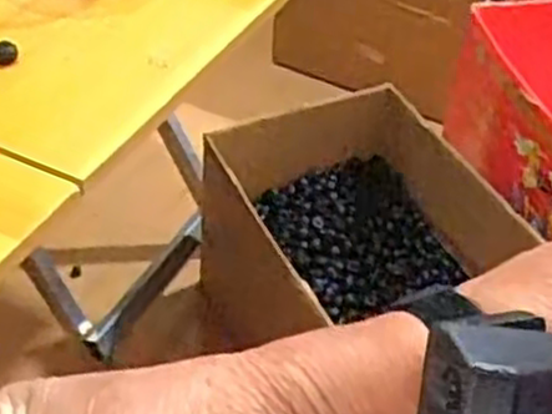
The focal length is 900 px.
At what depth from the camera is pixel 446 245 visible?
1067 mm

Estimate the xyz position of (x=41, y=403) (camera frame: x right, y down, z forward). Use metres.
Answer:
(-0.071, 0.059, 0.283)

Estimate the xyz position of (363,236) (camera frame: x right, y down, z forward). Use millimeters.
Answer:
(104, 34, 1067)

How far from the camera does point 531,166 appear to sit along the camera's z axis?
93.8cm

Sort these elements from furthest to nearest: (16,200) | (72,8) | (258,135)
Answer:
(258,135) → (72,8) → (16,200)

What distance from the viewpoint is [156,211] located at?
1.192m

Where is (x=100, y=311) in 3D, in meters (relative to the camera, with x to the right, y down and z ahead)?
(-0.219, 0.129, 1.158)

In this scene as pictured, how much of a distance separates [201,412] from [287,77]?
1255mm

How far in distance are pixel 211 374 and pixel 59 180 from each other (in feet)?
0.984

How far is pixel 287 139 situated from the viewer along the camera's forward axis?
1.069 metres

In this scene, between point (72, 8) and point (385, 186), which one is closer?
point (72, 8)

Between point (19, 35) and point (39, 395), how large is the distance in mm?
443

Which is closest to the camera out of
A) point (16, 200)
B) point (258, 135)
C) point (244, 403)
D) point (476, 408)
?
point (476, 408)

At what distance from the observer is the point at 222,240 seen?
112.5 centimetres

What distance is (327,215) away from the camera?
3.503 feet

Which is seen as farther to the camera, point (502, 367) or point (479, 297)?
point (479, 297)

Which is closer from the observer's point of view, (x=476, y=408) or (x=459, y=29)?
(x=476, y=408)

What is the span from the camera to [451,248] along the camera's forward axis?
3.487 ft

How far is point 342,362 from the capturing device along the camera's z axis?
0.288m

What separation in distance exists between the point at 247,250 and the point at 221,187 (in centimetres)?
9.6

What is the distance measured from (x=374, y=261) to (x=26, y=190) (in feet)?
1.896

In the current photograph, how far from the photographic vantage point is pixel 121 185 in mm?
1167

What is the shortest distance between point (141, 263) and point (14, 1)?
540 millimetres
